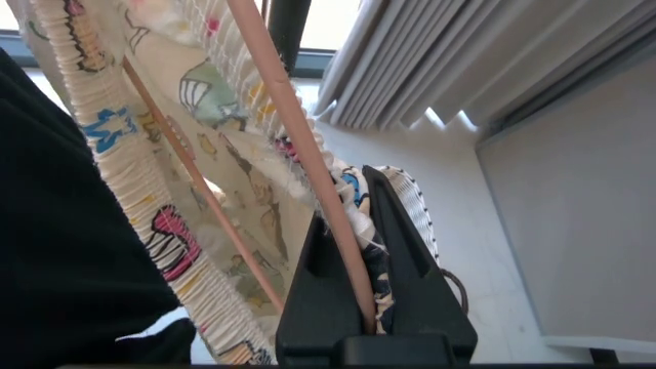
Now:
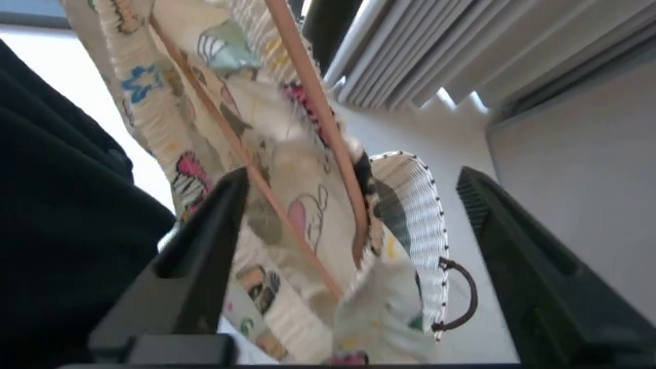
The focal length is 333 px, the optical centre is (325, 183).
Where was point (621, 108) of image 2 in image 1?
[600, 118]
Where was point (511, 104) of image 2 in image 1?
[499, 120]
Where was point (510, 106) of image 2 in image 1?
[498, 122]
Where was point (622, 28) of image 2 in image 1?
[593, 45]
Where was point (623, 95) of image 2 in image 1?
[601, 107]
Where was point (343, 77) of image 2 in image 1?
[334, 100]
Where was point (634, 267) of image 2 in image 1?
[629, 272]
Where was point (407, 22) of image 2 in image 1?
[389, 46]
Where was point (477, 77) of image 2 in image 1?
[463, 95]
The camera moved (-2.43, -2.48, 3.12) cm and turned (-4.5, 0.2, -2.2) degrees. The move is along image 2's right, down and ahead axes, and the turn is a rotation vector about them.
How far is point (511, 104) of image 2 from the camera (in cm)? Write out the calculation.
Same point in image 1: (499, 120)
Lens distortion: small
With the camera's turn undone = (499, 120) rotated by (4.5, -0.2, 2.2) degrees = (503, 99)
Parallax in x = 503 - 511 = -8 px, too small to triangulate
Depth ≈ 139.0 cm
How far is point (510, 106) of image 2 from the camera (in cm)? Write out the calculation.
Same point in image 1: (498, 122)
Lens distortion: small
With the camera's turn undone = (498, 122) rotated by (4.5, -0.2, 2.2) degrees = (502, 101)
Parallax in x = 502 - 510 = -8 px, too small to triangulate
Depth ≈ 139.7 cm
